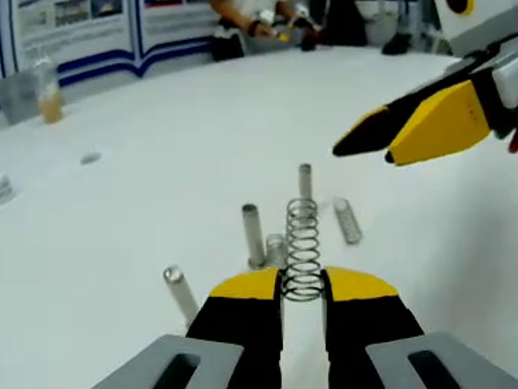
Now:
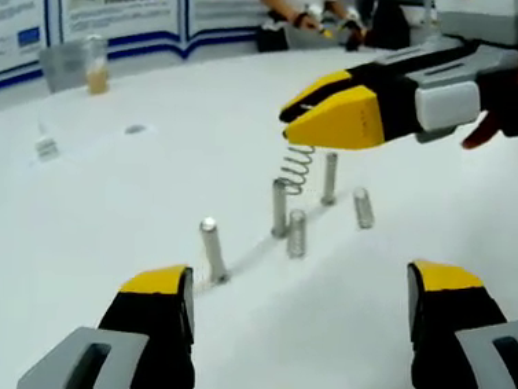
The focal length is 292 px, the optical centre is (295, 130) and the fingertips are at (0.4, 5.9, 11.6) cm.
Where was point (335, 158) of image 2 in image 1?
[309, 170]
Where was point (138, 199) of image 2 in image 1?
[98, 240]
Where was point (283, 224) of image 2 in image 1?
[260, 254]
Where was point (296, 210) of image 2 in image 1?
[272, 236]
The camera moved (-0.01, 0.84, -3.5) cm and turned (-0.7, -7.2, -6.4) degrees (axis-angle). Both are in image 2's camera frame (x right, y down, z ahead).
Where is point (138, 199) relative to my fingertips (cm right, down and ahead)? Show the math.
In image 1: (98, 240)
Lens distortion: too large to triangulate
Estimated depth ≈ 29.1 cm
Right of the camera ≈ -17.9 cm
Down from the camera ≈ 7.9 cm
Offset = (right, down, depth) - fingertips = (-17.9, 7.9, 29.1) - (0.4, 5.9, 11.6) = (-18.3, 2.0, 17.5) cm
Between the fingers? no
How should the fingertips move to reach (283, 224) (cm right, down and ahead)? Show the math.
In image 1: (260, 254)
Lens distortion: too large to triangulate
Estimated depth ≈ 25.2 cm
Right of the camera ≈ -1.0 cm
Down from the camera ≈ 8.4 cm
Offset = (right, down, depth) - fingertips = (-1.0, 8.4, 25.2) - (0.4, 5.9, 11.6) = (-1.4, 2.5, 13.6) cm
Between the fingers? no
